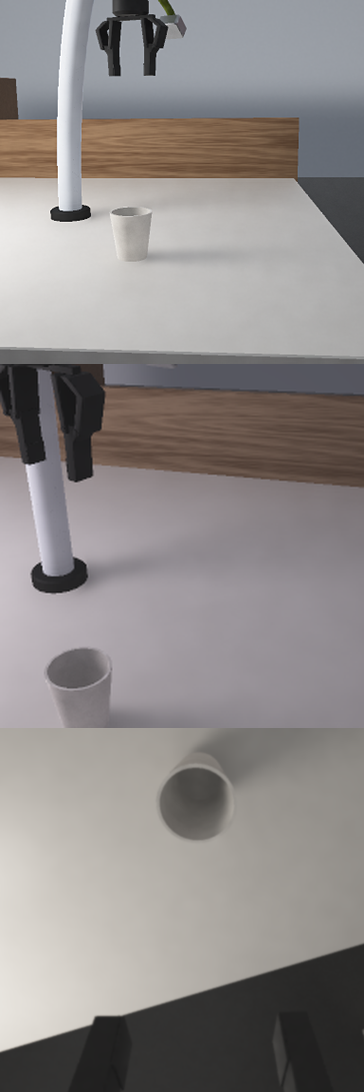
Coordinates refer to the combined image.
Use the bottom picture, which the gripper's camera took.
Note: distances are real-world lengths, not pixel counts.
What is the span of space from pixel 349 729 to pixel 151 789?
0.211m

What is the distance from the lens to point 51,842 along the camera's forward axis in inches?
17.16

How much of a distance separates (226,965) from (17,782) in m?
0.368

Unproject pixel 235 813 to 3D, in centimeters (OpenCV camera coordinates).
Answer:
(4.8, -8.7, 31.1)

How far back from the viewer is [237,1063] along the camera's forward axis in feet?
6.274

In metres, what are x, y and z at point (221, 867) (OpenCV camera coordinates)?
(0.051, -0.054, 0.440)

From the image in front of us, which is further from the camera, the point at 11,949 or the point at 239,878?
the point at 11,949

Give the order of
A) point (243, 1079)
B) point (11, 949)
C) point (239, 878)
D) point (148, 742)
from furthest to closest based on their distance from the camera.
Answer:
point (243, 1079), point (11, 949), point (239, 878), point (148, 742)

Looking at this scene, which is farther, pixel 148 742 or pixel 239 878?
pixel 239 878

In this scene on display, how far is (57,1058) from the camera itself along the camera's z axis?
1.955 metres

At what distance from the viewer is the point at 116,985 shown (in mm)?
594

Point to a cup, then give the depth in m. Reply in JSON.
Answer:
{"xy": [197, 800], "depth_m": 0.383}

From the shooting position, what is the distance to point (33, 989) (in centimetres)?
61.1

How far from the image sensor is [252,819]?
0.397 meters

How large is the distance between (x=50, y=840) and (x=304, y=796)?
11.85 inches

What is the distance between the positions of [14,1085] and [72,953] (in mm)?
2075

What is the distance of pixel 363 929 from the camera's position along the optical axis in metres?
0.486

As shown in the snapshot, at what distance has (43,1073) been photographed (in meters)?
2.068
